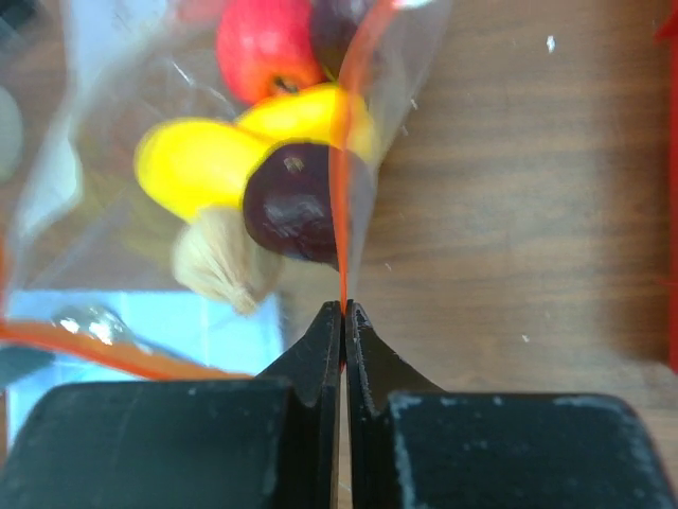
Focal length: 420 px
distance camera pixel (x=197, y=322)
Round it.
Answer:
Approximately 35 cm
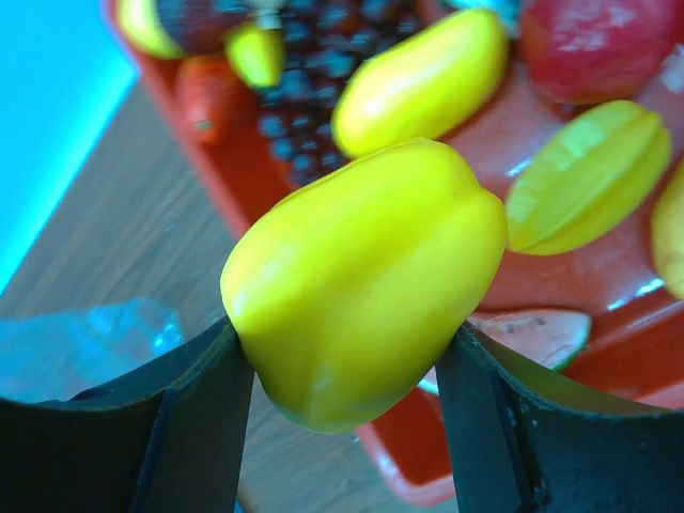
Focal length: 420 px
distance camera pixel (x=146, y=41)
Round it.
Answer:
Approximately 30 cm
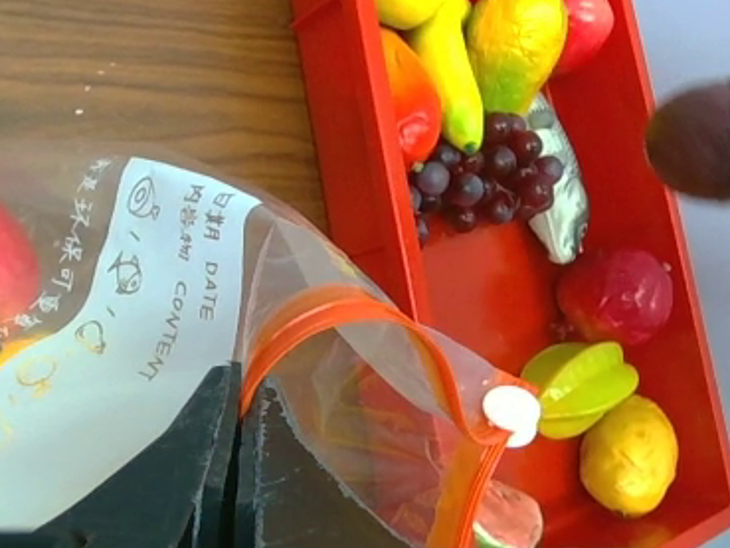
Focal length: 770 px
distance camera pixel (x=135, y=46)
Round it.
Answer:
Approximately 40 cm
